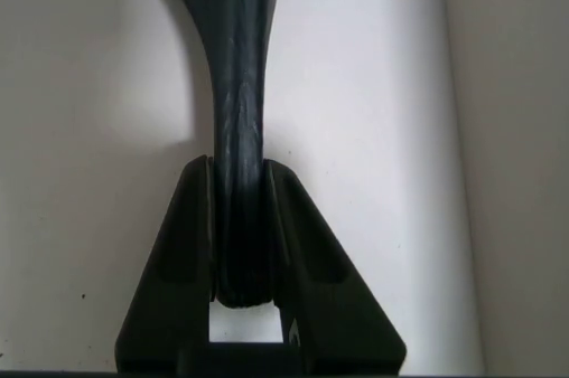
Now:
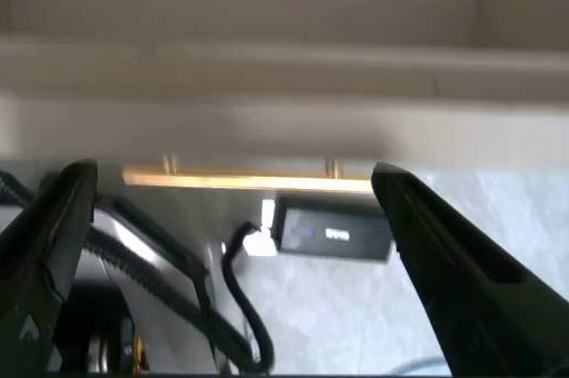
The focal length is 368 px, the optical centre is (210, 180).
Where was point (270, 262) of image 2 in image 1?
out of view
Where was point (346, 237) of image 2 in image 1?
out of view
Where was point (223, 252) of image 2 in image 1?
out of view
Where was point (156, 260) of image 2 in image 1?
out of view
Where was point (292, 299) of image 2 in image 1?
out of view
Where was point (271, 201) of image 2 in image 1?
out of view
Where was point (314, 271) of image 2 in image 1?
out of view
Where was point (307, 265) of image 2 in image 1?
out of view
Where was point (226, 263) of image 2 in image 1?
out of view
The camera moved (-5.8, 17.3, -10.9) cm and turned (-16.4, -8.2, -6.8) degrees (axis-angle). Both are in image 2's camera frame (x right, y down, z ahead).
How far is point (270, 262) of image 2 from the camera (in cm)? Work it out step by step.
In image 1: out of view, so can't triangulate
Estimated depth ≈ 68.1 cm
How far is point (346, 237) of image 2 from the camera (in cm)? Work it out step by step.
In image 1: out of view, so can't triangulate
Estimated depth ≈ 64.4 cm
